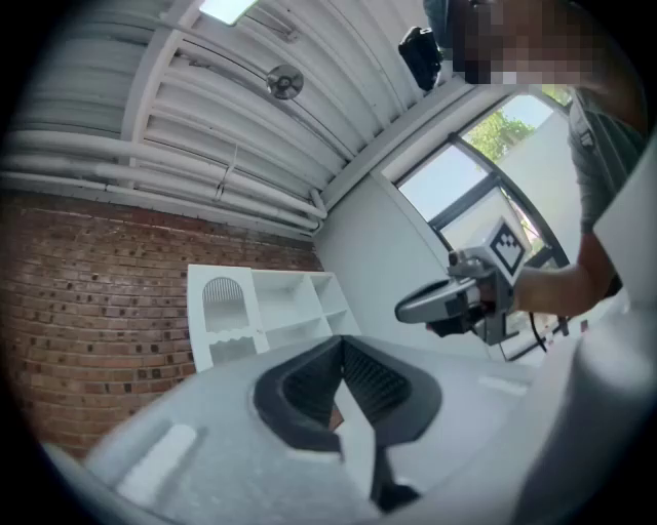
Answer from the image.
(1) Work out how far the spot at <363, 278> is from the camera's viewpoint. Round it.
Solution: Roughly 145 cm.
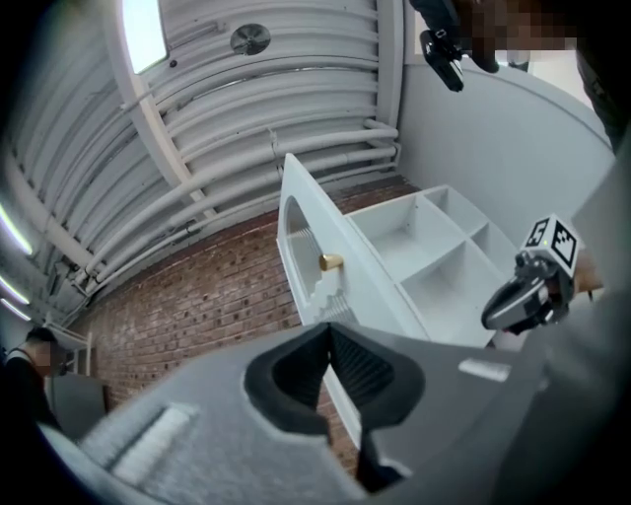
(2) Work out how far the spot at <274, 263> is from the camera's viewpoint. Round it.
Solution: Roughly 86 cm.
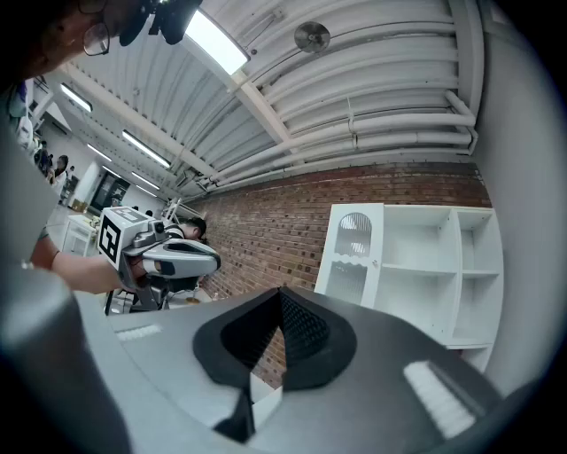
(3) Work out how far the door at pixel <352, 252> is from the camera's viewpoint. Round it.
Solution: Roughly 64 cm.
